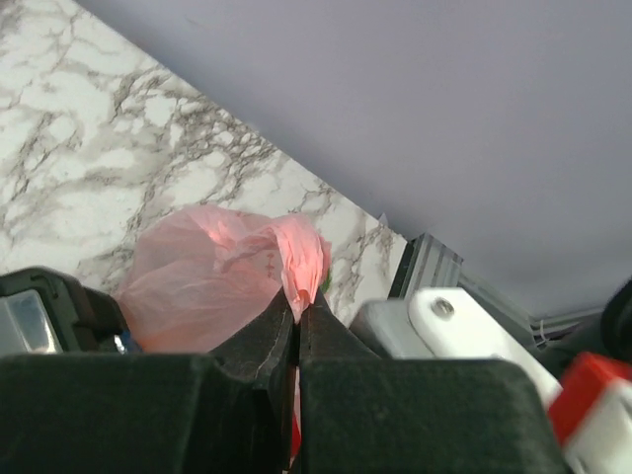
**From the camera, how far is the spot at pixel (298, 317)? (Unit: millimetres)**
105 mm

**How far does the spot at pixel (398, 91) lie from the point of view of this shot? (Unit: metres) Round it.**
0.50 m

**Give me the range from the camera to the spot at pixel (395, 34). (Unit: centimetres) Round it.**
45 cm

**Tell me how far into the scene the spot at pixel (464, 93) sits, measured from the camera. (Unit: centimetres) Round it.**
47 cm

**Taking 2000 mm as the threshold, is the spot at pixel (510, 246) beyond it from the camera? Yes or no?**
No

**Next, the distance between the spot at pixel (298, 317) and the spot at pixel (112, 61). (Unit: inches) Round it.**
23 in

